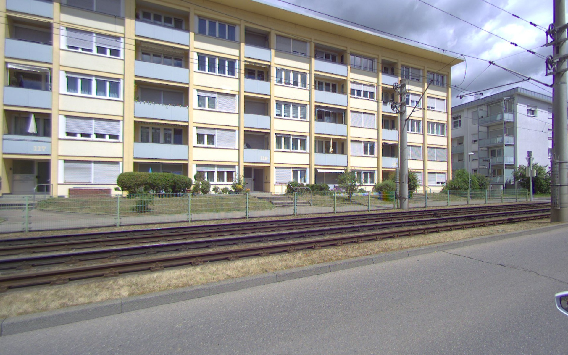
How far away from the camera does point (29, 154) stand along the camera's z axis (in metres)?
17.0

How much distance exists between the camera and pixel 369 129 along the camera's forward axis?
2795cm

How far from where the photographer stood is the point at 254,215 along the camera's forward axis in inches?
523

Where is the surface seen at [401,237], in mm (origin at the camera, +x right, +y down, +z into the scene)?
(3275, 1570, 8307)

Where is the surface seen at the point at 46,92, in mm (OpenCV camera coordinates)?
(-14233, -4996, 17303)

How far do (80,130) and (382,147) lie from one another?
83.7ft

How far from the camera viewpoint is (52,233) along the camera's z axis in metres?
8.49

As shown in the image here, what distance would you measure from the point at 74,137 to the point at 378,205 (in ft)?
62.5

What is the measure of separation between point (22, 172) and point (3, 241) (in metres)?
13.2

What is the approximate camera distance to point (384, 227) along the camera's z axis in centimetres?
1055

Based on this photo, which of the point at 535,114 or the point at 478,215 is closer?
the point at 478,215

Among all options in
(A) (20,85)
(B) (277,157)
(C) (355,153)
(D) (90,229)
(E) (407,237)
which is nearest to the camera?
(E) (407,237)

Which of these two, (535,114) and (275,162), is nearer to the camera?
(275,162)

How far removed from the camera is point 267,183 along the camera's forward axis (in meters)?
23.5

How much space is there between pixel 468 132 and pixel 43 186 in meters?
53.3

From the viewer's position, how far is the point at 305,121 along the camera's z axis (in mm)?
24954

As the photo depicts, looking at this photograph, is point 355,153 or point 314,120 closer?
point 314,120

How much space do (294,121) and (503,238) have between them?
1870cm

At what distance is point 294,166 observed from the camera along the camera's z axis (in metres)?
24.6

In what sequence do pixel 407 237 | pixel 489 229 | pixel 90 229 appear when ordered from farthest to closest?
pixel 90 229 > pixel 489 229 > pixel 407 237

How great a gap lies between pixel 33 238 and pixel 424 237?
429 inches

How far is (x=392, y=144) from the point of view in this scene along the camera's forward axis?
29.8 meters

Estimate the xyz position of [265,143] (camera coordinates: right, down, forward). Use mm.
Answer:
(-1755, -2906, 24290)
